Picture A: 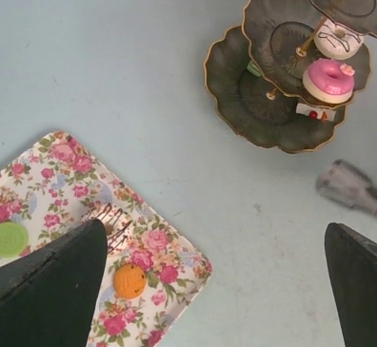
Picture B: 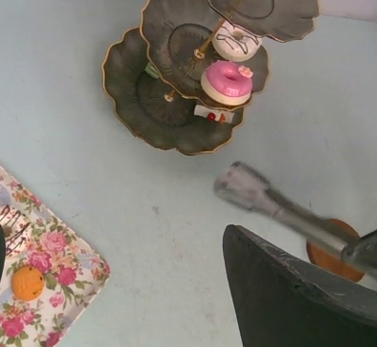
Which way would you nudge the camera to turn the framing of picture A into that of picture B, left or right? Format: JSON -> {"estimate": "right"}
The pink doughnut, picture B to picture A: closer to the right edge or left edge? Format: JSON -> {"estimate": "right edge"}
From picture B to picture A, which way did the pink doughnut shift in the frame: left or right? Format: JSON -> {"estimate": "right"}
